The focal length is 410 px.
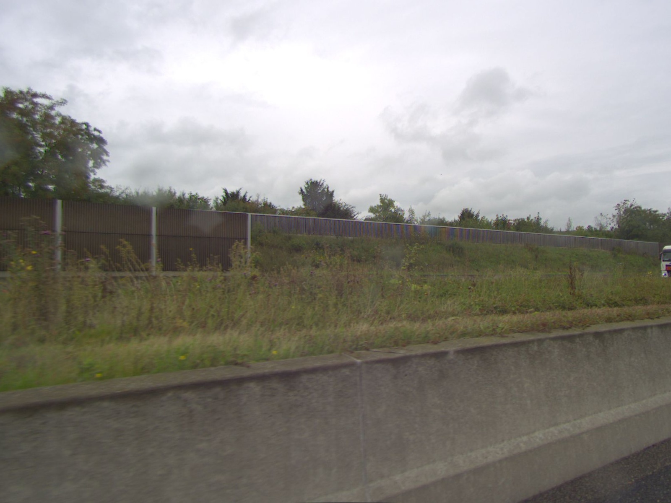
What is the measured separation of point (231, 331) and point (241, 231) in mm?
20958

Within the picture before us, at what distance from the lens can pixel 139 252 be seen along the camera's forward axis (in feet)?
69.6

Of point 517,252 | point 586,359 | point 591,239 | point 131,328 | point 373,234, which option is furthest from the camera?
point 591,239

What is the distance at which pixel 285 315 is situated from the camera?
382cm

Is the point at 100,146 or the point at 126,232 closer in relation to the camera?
the point at 126,232

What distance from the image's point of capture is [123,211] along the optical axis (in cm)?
2083

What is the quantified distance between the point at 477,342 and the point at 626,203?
83836 mm

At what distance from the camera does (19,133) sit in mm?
23926

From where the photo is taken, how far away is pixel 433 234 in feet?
132

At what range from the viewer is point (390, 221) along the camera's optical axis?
39.0 m

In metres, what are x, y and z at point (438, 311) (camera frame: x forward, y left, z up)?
(4.72, -1.18, -0.67)

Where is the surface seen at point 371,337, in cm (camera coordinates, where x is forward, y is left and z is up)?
(265, -23, -53)

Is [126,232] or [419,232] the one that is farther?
[419,232]

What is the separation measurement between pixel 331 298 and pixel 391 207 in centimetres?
3832

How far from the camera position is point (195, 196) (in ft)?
113

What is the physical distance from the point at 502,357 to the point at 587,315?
2.34m

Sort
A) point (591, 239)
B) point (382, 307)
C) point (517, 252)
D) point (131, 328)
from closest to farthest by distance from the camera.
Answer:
1. point (131, 328)
2. point (382, 307)
3. point (517, 252)
4. point (591, 239)

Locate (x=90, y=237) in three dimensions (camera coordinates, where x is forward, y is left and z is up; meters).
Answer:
(20.18, 11.71, 0.65)

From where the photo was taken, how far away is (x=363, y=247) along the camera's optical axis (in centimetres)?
3465

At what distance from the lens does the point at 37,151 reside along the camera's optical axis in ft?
83.1

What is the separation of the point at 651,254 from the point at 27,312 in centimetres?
7414

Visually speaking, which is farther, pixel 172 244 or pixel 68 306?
pixel 172 244

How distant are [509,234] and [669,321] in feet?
149
